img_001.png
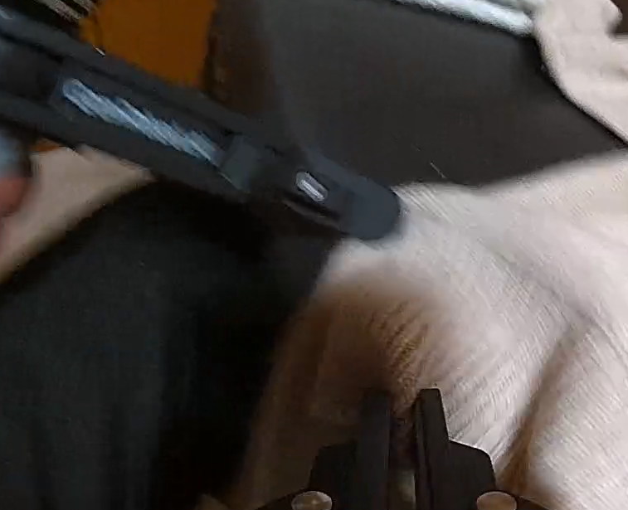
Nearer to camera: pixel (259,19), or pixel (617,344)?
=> That's pixel (617,344).
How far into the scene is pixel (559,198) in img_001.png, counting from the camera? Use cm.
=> Looks like 18.0 centimeters.
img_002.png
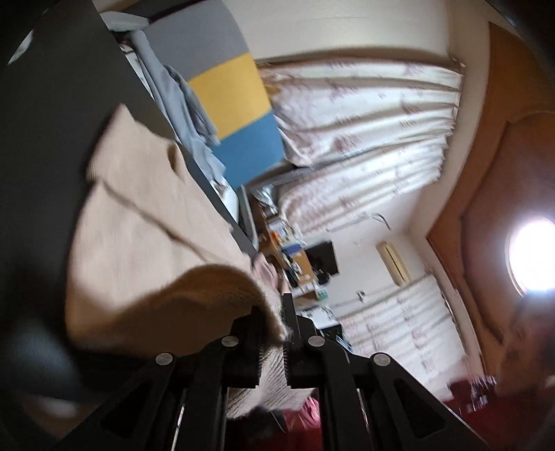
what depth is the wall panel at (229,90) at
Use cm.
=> Roughly 81.9 centimeters.
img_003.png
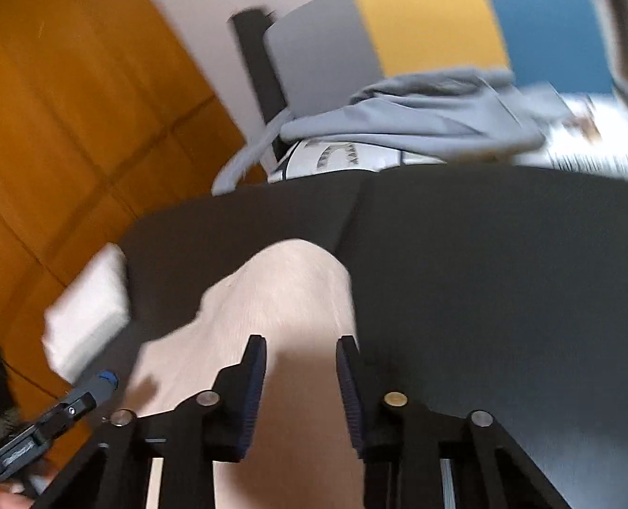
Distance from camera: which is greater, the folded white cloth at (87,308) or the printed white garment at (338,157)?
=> The farther one is the printed white garment.
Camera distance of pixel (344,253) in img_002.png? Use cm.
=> 324.2 centimeters or so.
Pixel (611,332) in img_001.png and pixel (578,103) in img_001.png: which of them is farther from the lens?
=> Pixel (578,103) in img_001.png is the more distant one.
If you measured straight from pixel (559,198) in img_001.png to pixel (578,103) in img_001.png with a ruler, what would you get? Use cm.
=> The distance is about 12.8 centimeters.
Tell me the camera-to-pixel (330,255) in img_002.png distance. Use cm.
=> Pixel (330,255) in img_002.png sits about 293.1 centimeters away.
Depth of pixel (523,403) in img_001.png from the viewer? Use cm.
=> Depth: 11.5 centimeters.
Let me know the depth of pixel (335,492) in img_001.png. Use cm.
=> Estimated at 8.3 centimeters.
